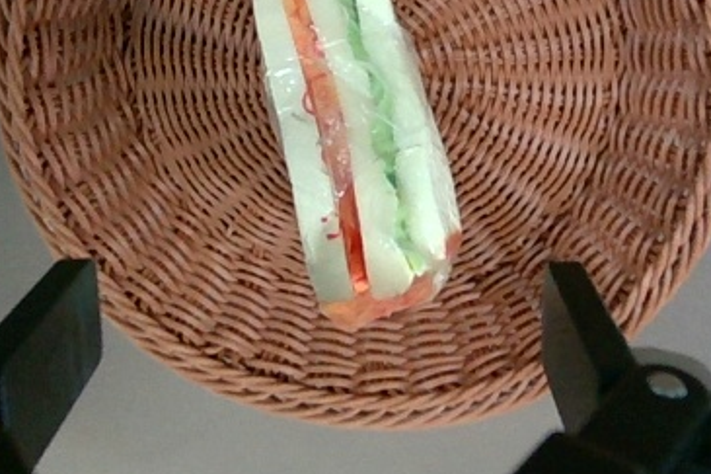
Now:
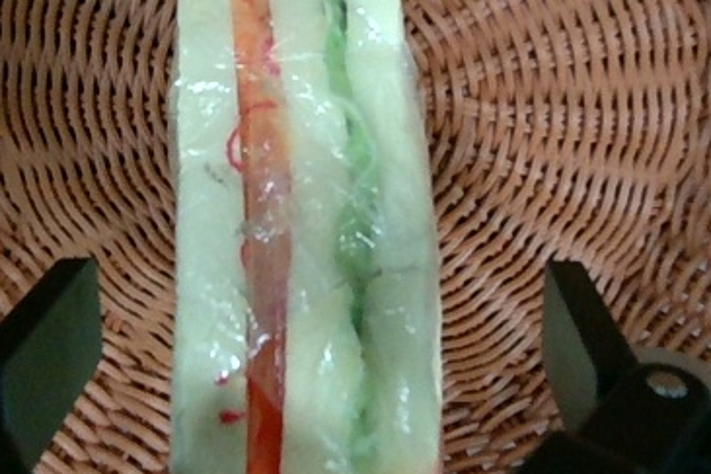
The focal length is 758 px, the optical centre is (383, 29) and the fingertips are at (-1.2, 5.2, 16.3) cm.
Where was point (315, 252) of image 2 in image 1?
[360, 145]
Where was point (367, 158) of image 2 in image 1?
[382, 92]
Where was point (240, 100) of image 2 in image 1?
[305, 75]
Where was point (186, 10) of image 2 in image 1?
[262, 31]
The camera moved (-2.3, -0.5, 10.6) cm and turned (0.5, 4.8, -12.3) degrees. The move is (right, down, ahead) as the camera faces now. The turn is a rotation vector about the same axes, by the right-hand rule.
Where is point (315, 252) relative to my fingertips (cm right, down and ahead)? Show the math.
Same point in image 1: (360, 145)
Lens distortion: small
Without the rotation = (360, 145) rotated by (-0.5, -4.8, 12.3) degrees = (271, 138)
Parallax in y = 138 − 252 = -114 px
Pixels from centre = 138 − 29 = 109 px
Depth = (focal length × move down − pixels from centre × move ahead) ÷ parallax = (758 × (-0.5) − 109 × 10.6) ÷ (-114) = (-379 − 1155.4) ÷ (-114) = -1534.4 ÷ (-114) = 13.5 cm
Right of the camera = (x − centre x) × depth ÷ focal length = (315 − 383) × 13.5 ÷ 758 = -1.2 cm
Down from the camera = (y − centre y) × depth ÷ focal length = (252 − 29) × 13.5 ÷ 758 = 4.0 cm
From the fingertips = (right, down, depth) − fingertips = (-1.2, 4.0, 13.5) − (-1.2, 5.2, 16.3) = (0.0, -1.2, -2.8) cm
Between the fingers? maybe
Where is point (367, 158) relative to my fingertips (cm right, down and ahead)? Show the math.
Same point in image 1: (382, 92)
Lens distortion: small
Without the rotation = (382, 92) rotated by (-0.5, -4.8, 12.3) degrees = (305, 90)
Parallax in y = 90 − 158 = -68 px
Pixels from centre = 90 − 29 = 61 px
Depth = (focal length × move down − pixels from centre × move ahead) ÷ parallax = (758 × (-0.5) − 61 × 10.6) ÷ (-68) = (-379 − 646.6) ÷ (-68) = -1025.6 ÷ (-68) = 15.1 cm
Right of the camera = (x − centre x) × depth ÷ focal length = (367 − 383) × 15.1 ÷ 758 = -0.3 cm
Down from the camera = (y − centre y) × depth ÷ focal length = (158 − 29) × 15.1 ÷ 758 = 2.6 cm
From the fingertips = (right, down, depth) − fingertips = (-0.3, 2.6, 15.1) − (-1.2, 5.2, 16.3) = (0.9, -2.6, -1.2) cm
Between the fingers? no
